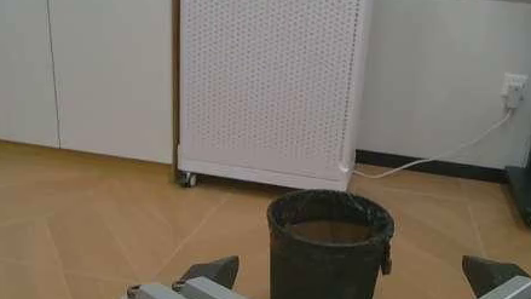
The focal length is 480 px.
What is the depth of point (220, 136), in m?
1.501
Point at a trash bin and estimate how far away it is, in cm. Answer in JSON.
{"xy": [329, 246], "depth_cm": 76.4}
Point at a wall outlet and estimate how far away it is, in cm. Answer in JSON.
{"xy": [514, 82], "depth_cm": 177.0}
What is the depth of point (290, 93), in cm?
142.3
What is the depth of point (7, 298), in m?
0.956
